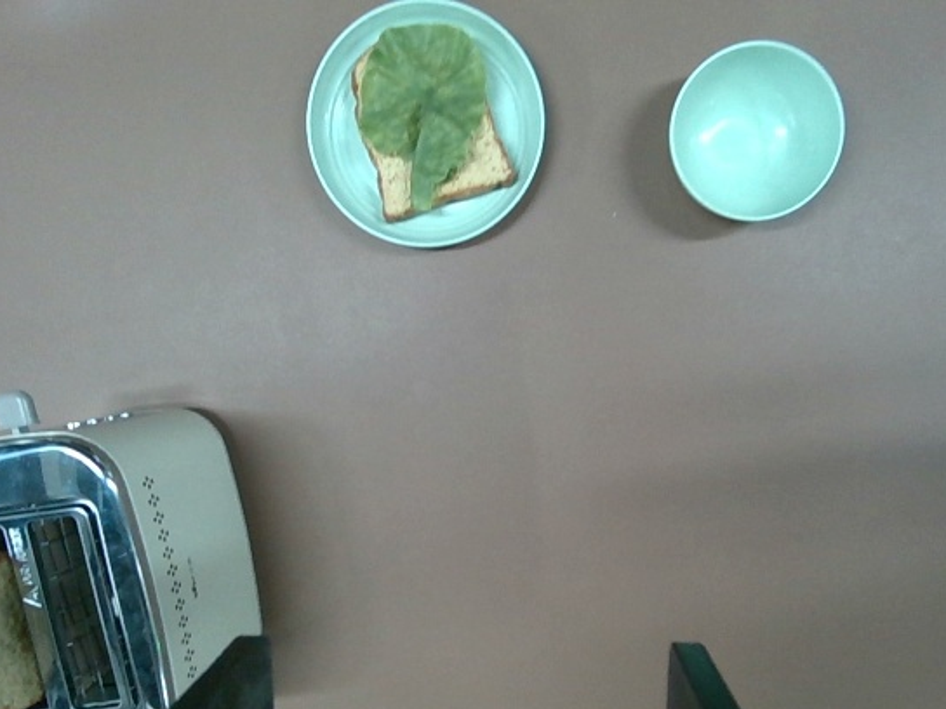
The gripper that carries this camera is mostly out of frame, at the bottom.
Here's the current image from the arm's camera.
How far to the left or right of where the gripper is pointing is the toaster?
25.9 centimeters left.
